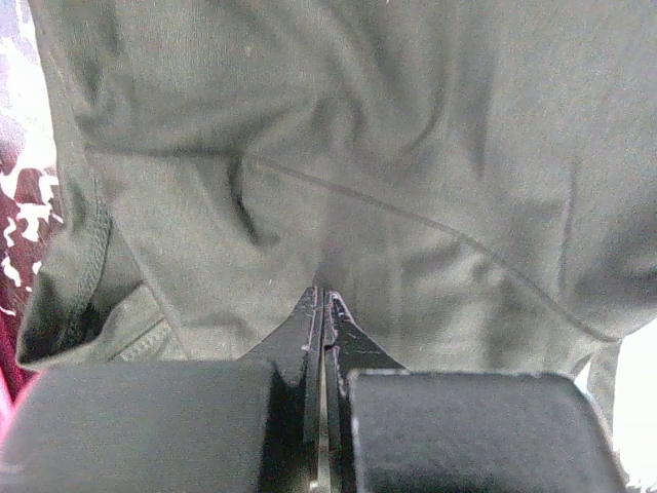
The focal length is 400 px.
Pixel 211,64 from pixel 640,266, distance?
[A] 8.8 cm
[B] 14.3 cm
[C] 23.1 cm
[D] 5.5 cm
[B]
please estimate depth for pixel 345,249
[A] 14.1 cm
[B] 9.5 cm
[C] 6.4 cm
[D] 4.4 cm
[A]
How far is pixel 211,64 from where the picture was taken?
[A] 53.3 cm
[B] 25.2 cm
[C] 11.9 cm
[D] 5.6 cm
[C]
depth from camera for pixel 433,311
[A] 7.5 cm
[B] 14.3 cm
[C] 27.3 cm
[B]
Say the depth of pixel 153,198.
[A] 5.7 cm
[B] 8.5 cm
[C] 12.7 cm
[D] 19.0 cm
[C]
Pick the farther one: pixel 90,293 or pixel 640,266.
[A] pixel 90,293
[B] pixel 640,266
[A]
